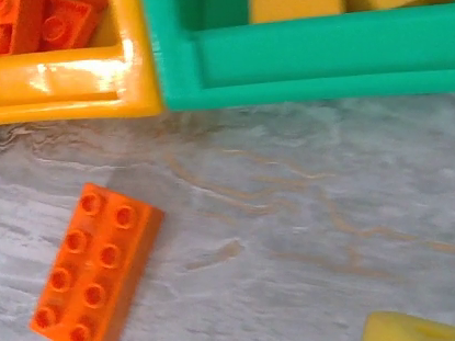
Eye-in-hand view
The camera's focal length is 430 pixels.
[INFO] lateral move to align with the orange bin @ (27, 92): 5.9 centimeters left
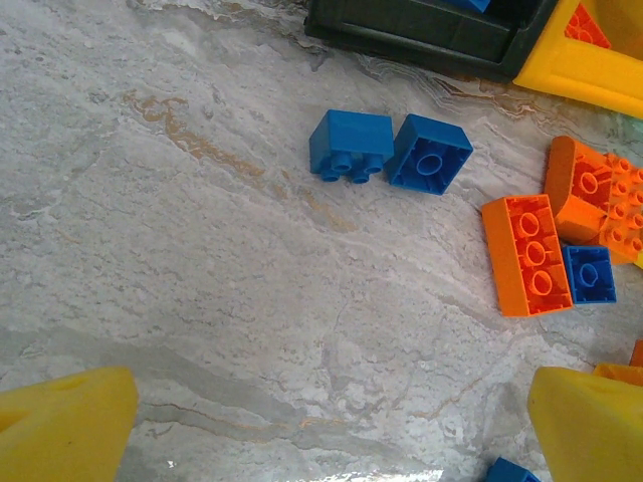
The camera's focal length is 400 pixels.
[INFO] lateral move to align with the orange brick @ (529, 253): 10.9 centimeters right
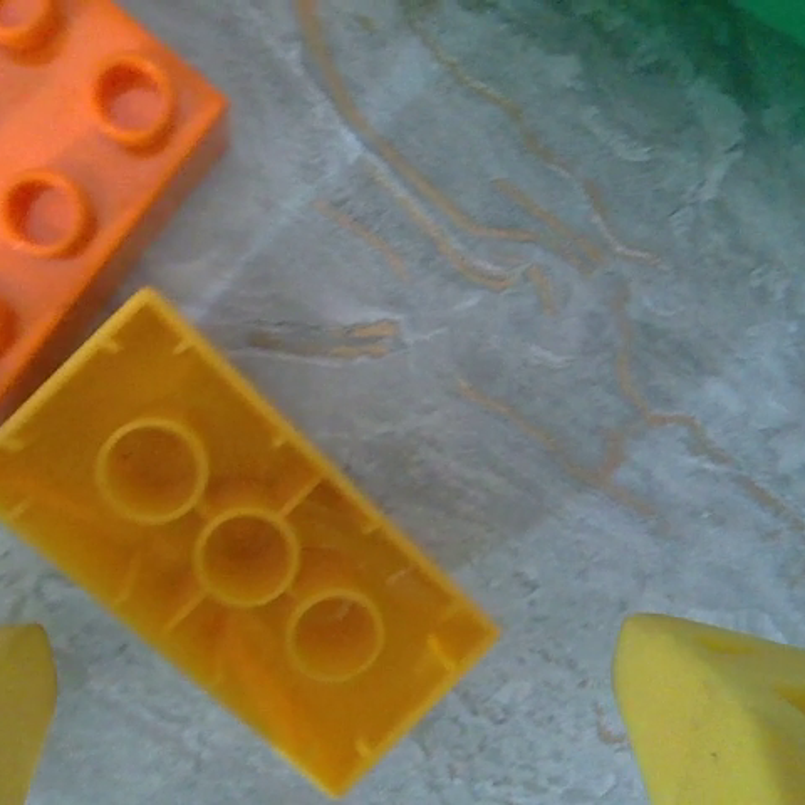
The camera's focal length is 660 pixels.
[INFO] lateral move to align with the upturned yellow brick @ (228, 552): 1.4 centimeters left
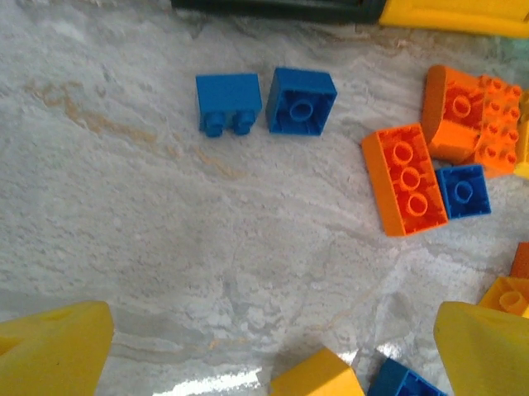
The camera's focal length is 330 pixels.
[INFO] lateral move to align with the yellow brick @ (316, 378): 2.3 centimeters right
